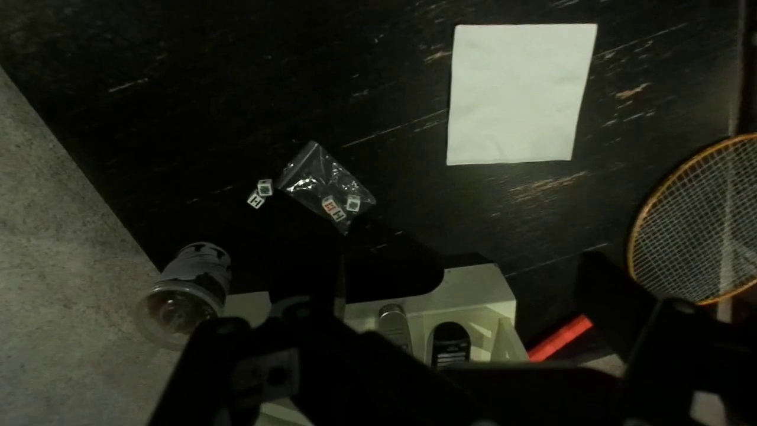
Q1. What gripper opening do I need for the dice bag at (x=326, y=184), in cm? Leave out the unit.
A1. 7.4

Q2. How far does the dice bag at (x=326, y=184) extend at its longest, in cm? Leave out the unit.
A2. 11.2

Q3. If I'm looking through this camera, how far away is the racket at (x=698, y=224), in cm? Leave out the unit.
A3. 61.5

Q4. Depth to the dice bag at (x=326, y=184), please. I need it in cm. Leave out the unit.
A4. 56.1

